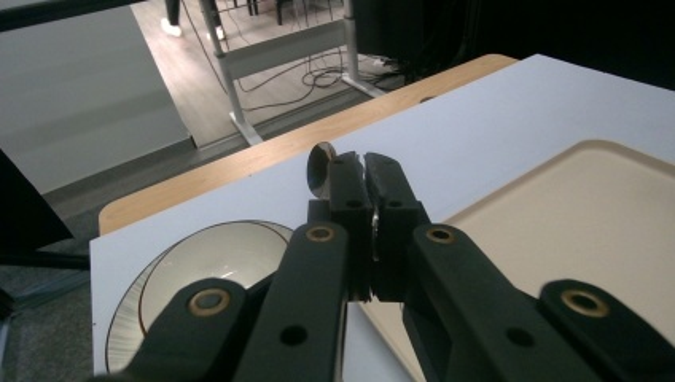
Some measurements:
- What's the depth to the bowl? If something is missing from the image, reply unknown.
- 1 foot
